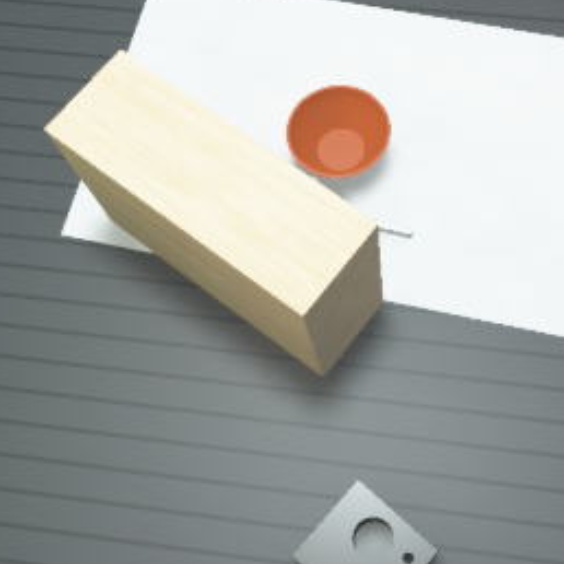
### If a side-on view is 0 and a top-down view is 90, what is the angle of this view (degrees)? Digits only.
68

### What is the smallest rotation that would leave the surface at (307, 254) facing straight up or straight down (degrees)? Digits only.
0

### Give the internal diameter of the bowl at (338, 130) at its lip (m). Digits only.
0.076

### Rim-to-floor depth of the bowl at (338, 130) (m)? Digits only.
0.029

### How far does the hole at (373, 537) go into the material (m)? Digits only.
0.028

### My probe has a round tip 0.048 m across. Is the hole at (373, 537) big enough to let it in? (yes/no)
No.

